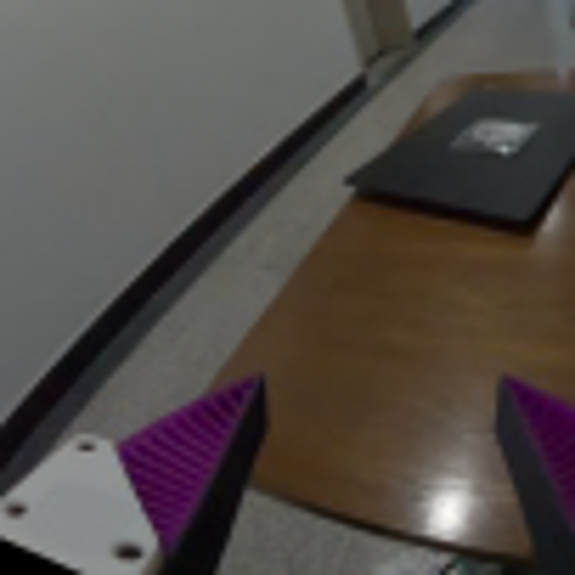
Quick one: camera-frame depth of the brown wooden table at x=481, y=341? 0.34 meters.
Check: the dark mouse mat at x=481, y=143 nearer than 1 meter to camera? Yes.
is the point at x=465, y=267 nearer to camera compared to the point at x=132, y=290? Yes.
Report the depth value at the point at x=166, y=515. 0.09 meters.
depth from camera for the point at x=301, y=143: 2.69 meters.
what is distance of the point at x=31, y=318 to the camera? 1.62 meters.
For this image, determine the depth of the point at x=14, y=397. 1.58 meters.
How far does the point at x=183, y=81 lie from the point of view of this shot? 1.96 meters.
